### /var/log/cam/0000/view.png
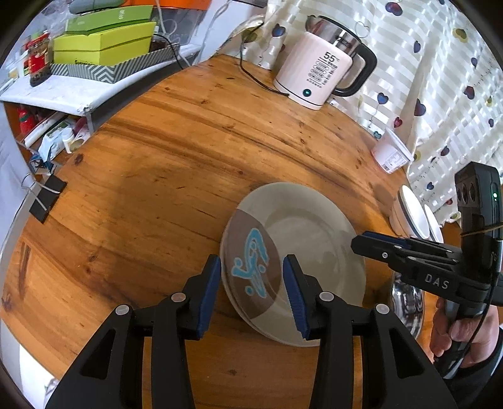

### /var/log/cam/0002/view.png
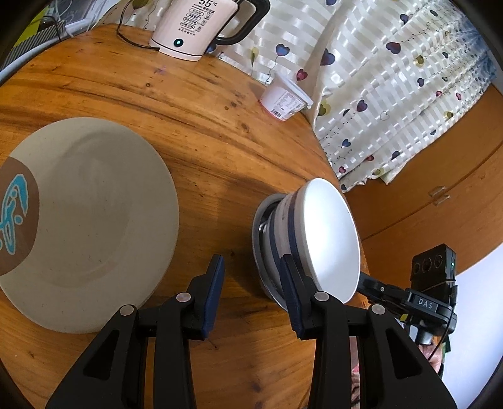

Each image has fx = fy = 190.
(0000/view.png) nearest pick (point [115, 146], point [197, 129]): point [115, 146]
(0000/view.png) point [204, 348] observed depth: 0.12 m
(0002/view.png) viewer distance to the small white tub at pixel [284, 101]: 0.38 m
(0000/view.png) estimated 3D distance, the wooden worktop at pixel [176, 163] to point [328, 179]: 0.22 m
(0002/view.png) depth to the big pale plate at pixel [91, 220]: 0.10 m
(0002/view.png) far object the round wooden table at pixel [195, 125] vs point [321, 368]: the round wooden table at pixel [195, 125]
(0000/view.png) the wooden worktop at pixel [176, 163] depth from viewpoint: 0.19 m
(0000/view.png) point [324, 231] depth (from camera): 0.19 m
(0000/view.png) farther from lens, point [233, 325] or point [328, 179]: point [328, 179]
